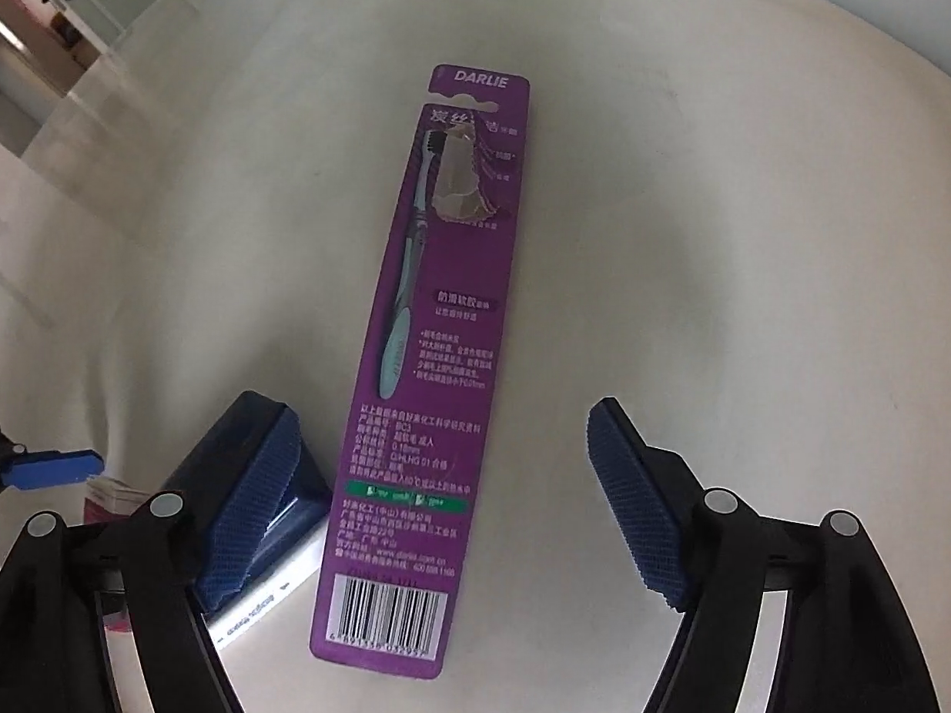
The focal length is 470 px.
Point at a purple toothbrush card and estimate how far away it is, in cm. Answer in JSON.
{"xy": [428, 357], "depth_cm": 14.4}
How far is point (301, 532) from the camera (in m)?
0.127
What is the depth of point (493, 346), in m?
0.145
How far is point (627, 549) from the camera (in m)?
0.113
